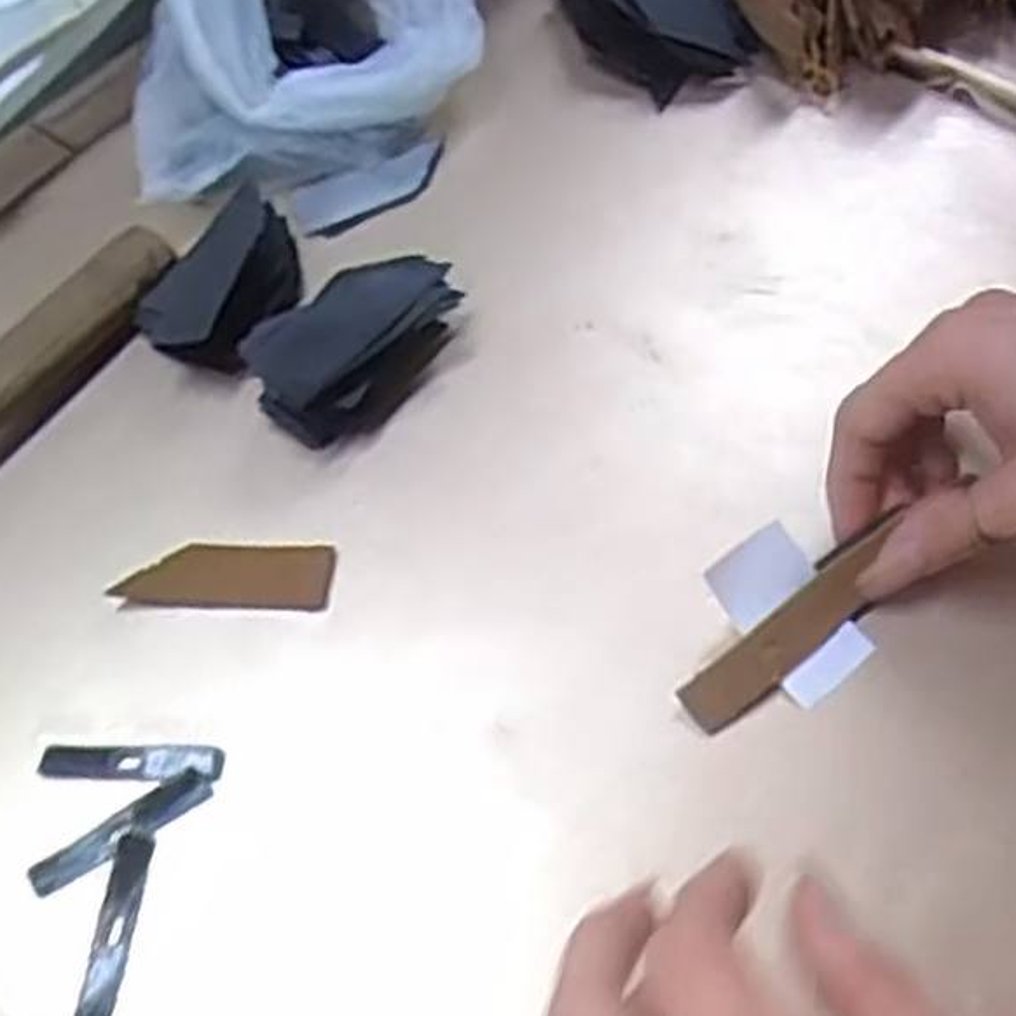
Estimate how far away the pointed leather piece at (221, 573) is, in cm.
41.0
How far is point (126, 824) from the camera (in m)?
0.360
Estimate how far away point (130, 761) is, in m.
0.375
